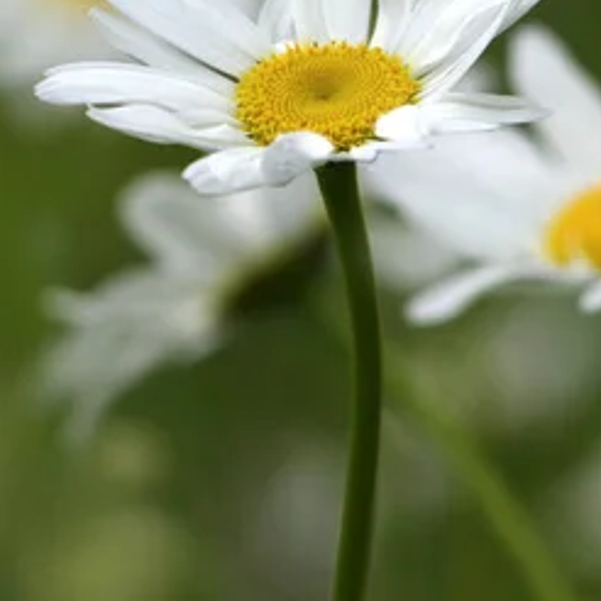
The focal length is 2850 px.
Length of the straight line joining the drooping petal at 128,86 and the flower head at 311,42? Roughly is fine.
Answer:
2 cm
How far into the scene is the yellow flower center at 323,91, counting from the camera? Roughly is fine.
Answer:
24 cm
